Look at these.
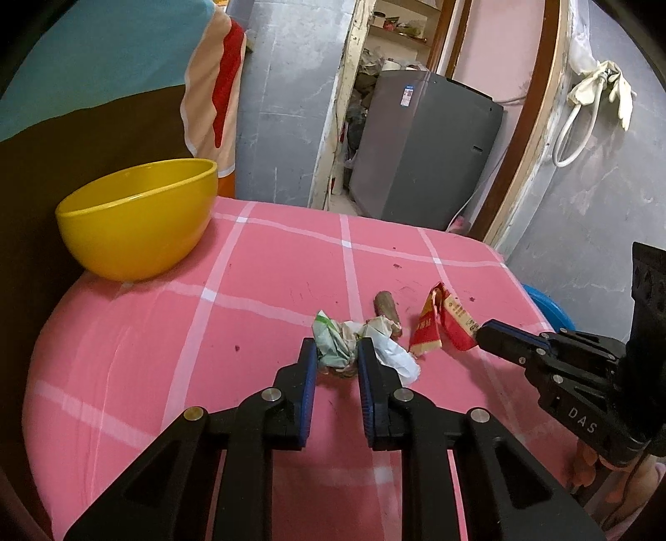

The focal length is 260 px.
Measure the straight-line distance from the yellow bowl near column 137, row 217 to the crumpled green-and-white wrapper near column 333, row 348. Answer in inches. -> 5.0
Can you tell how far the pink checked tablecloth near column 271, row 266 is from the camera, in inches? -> 7.8
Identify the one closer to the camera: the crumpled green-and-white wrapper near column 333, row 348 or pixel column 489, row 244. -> crumpled green-and-white wrapper near column 333, row 348
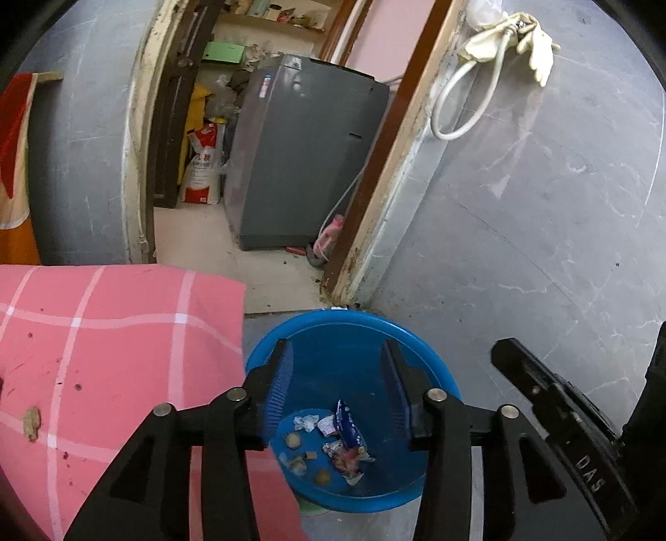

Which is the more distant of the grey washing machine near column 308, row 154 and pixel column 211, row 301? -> grey washing machine near column 308, row 154
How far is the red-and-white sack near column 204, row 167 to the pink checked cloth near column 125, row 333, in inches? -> 54.3
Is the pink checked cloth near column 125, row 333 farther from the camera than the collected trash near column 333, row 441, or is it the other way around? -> collected trash
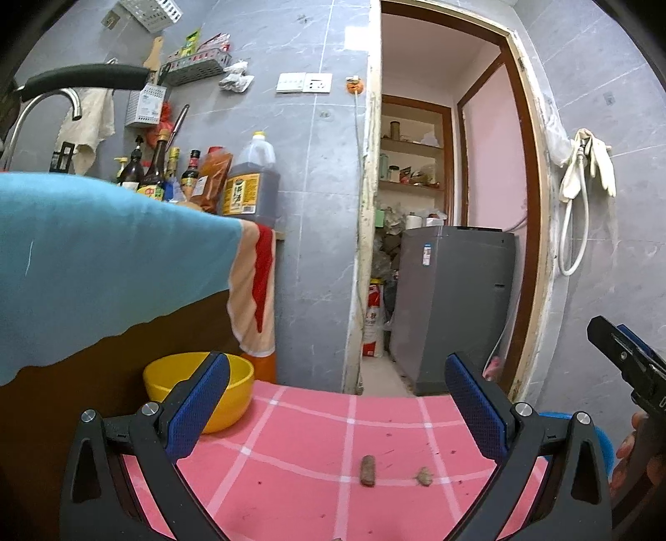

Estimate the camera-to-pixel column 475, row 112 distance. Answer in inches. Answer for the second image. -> 20.1
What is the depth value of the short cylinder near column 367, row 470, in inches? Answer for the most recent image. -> 8.0
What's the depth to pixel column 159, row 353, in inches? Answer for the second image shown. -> 5.4
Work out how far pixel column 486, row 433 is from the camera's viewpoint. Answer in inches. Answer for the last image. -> 2.5
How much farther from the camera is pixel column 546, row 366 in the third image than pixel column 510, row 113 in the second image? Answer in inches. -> 11.0
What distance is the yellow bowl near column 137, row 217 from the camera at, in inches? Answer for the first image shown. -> 4.2
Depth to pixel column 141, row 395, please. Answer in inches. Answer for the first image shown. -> 3.6
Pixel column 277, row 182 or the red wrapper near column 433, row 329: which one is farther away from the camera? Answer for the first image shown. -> pixel column 277, row 182
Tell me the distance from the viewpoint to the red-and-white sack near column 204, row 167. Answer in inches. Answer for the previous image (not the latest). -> 47.2
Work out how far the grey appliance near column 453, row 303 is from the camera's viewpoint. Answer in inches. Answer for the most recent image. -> 43.4
